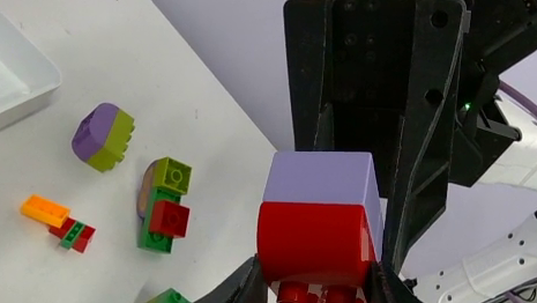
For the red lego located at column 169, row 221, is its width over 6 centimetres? no
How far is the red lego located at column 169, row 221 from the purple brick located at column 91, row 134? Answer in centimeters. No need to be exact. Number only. 11
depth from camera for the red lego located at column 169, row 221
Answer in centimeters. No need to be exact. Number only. 45
